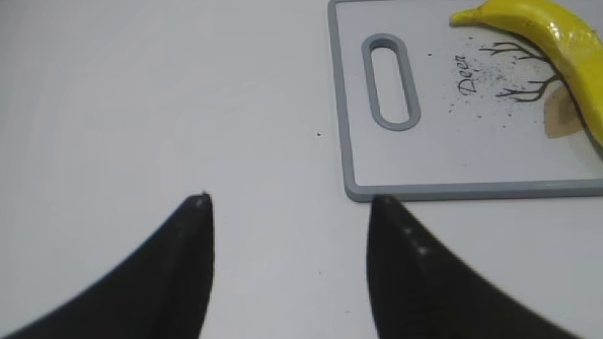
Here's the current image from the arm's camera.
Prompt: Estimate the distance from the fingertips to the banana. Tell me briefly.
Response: roughly 14.9 inches

